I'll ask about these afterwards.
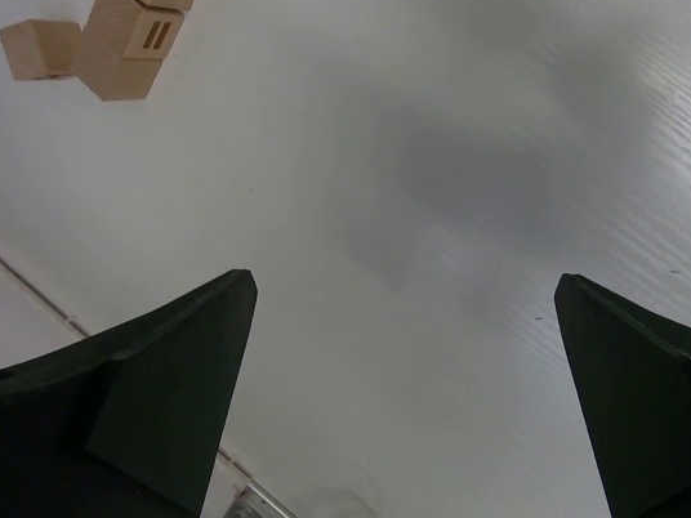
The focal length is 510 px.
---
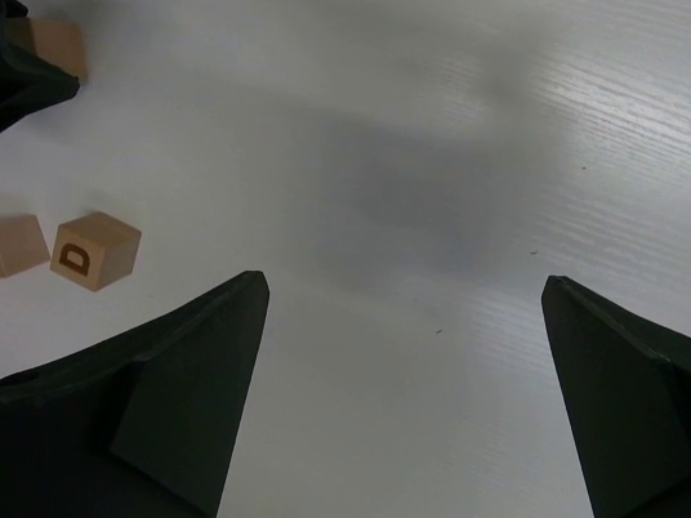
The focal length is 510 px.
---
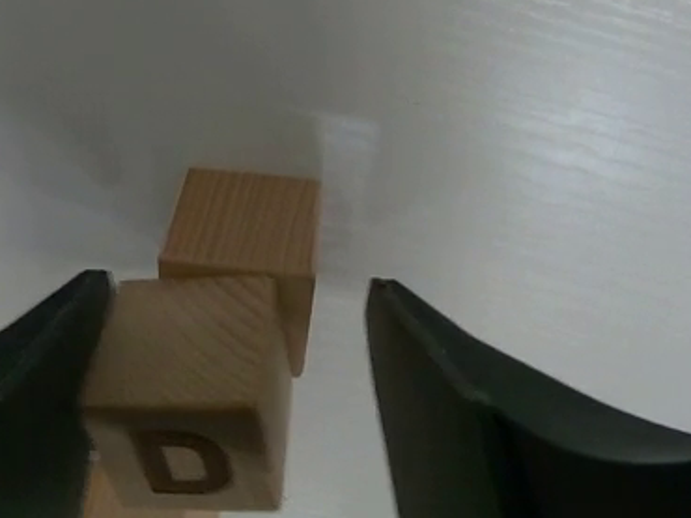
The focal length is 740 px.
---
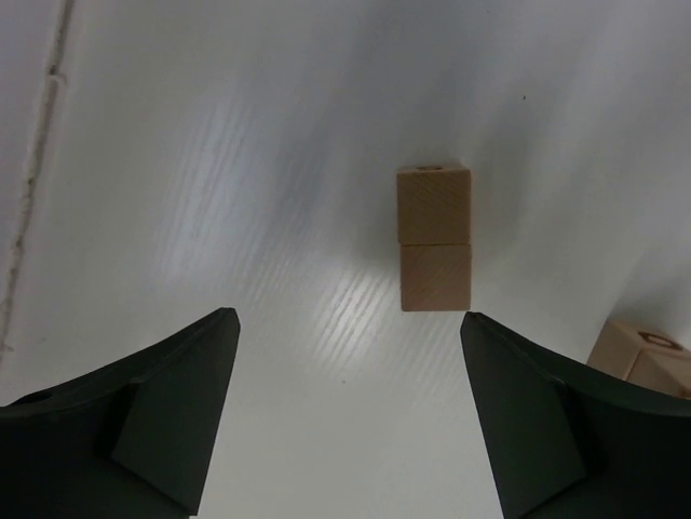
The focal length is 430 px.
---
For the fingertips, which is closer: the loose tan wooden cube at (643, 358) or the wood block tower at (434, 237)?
That would be the wood block tower.
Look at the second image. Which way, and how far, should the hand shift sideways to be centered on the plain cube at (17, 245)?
For the plain cube at (17, 245): 9 inches to the left.
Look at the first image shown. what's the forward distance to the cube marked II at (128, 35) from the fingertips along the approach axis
6 inches forward.
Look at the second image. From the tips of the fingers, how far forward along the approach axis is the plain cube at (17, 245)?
Estimated 4 inches.
